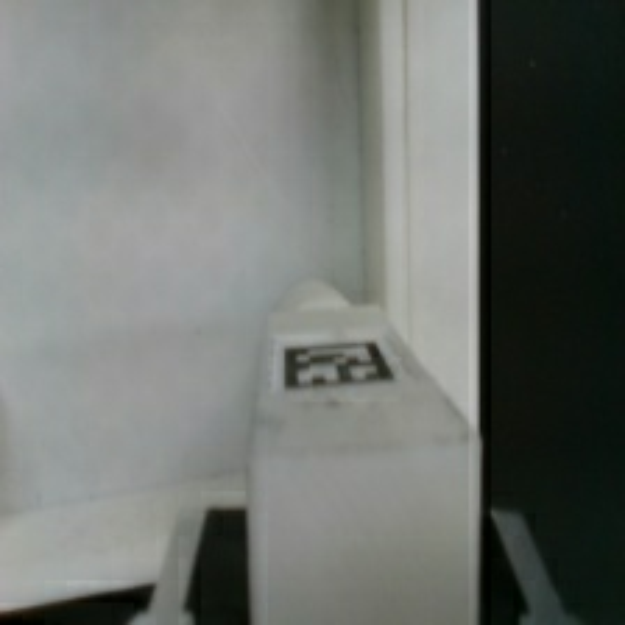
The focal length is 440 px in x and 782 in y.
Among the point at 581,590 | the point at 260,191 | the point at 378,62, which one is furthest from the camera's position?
the point at 581,590

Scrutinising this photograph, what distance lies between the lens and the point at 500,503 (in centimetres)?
17.0

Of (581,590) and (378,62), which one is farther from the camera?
(581,590)

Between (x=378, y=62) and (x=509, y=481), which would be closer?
(x=378, y=62)

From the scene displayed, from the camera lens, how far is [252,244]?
0.499 feet

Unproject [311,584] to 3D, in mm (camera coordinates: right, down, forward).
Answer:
(-1, 25, 72)

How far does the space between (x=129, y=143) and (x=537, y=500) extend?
0.165 meters

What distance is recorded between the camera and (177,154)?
14.6 centimetres

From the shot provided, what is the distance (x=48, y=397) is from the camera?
0.146m

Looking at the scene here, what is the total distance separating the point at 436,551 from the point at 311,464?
0.075 feet

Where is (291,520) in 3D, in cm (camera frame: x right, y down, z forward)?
(-0.4, 1.9, 7.0)

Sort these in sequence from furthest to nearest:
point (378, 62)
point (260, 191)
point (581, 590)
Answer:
point (581, 590), point (260, 191), point (378, 62)

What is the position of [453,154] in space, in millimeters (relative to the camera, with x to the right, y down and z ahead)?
(39, -24, 125)

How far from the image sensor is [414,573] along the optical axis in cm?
7.3

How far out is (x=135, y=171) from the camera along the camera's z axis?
0.472ft

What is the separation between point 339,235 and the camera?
0.155 meters

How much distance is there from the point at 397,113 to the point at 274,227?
0.160ft

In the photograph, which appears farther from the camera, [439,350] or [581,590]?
[581,590]

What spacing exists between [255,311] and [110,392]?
51 mm

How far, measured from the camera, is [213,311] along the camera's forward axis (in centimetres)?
15.2

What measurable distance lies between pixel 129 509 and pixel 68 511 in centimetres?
2.1

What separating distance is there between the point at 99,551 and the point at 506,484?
0.143 m

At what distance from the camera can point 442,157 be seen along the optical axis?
0.126 meters
